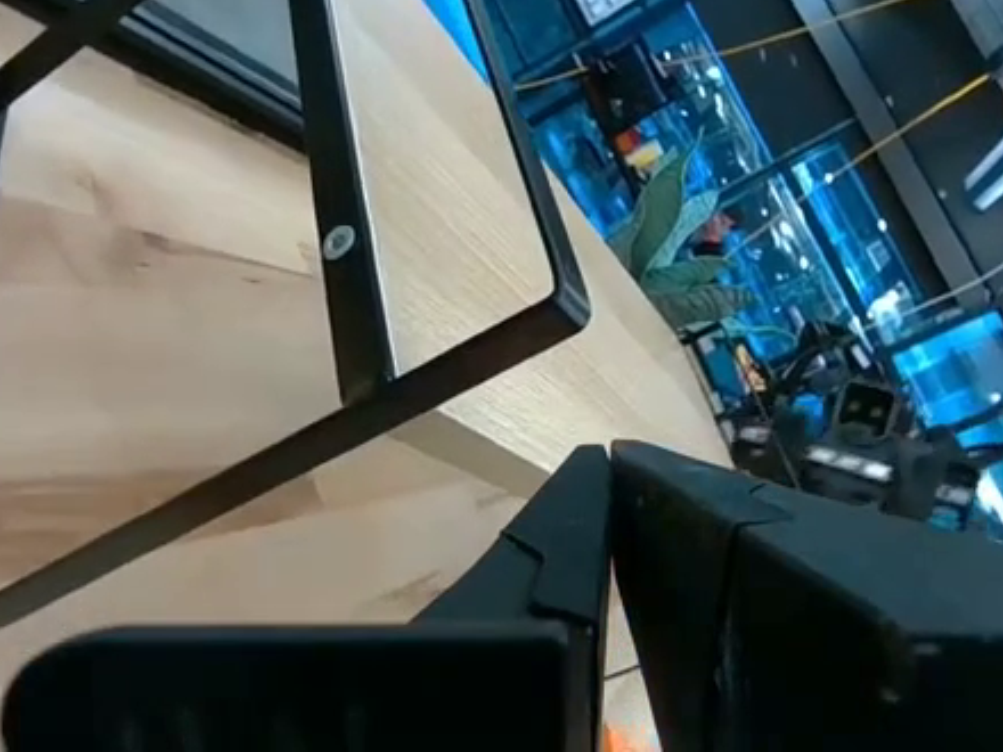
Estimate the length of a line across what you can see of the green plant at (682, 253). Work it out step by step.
Real size ≈ 11.8 cm
Endpoints: (646, 190), (721, 320)
Size in pixels = √((721 − 646)² + (320 − 190)²) = 150 px
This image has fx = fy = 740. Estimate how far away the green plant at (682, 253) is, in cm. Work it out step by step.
Depth = focal length × real size / size in pixels = 740 × 11.8 / 150 = 58.2 cm
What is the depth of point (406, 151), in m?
0.179
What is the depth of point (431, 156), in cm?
19.4
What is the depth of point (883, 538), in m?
0.064
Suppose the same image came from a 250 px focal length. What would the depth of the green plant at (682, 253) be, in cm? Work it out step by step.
Depth = focal length × real size / size in pixels = 250 × 11.8 / 150 = 19.7 cm
